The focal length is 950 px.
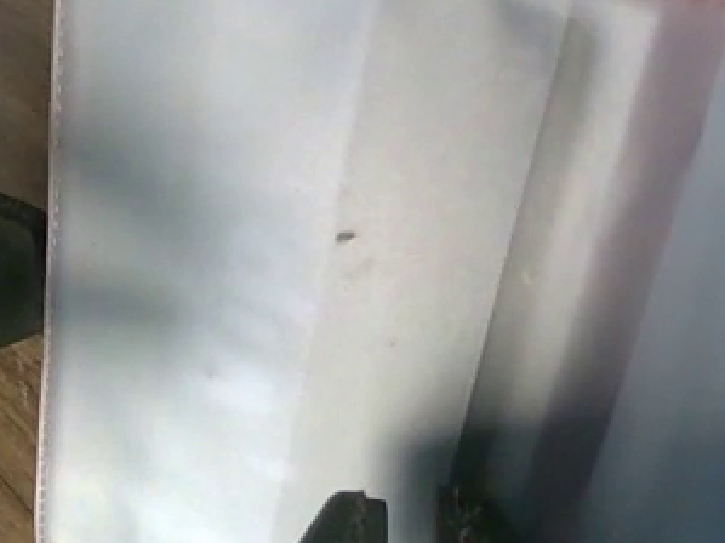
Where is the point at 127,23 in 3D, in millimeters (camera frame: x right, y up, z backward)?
(-25, 26, -98)

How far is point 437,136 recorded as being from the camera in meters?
0.082

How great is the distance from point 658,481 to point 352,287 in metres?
0.033

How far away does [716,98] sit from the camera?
69 millimetres

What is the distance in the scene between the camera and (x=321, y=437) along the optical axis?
3.93 inches

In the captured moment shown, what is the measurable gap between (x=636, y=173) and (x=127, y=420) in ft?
0.230

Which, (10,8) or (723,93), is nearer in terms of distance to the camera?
(723,93)

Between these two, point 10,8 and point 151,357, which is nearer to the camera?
point 151,357

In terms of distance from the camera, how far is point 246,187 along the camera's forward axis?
0.095 m

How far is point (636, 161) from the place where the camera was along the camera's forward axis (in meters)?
0.074

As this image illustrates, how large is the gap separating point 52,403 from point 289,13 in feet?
0.216

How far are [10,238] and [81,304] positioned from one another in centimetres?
1.4

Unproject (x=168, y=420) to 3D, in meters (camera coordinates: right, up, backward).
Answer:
(-0.022, -0.017, -0.112)

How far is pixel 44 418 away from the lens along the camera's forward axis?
0.128 metres

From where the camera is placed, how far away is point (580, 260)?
0.079 meters

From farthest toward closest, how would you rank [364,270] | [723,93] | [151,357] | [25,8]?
[25,8] > [151,357] > [364,270] > [723,93]

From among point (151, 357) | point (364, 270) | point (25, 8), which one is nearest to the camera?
point (364, 270)

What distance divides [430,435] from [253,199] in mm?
29

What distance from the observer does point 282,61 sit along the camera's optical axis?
8.8 centimetres

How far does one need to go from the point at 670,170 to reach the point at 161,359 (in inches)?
2.46

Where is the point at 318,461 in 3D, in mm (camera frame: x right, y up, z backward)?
(-4, -20, -101)

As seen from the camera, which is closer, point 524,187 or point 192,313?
point 524,187

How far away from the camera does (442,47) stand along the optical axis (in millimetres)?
79
